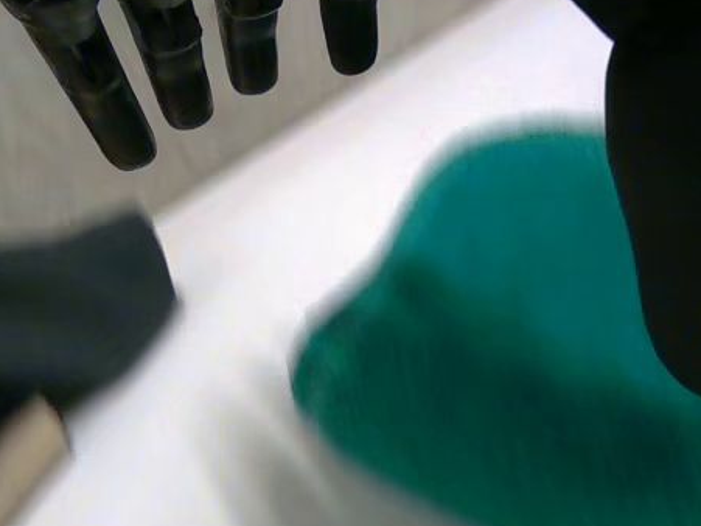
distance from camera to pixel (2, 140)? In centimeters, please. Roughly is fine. 59 centimeters
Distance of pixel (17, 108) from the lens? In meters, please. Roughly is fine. 0.59 meters
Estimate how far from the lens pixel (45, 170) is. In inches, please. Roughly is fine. 24 inches
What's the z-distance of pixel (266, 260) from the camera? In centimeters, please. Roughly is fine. 40 centimeters
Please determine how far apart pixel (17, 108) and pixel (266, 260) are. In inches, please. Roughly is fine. 14 inches
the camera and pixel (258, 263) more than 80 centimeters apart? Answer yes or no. no
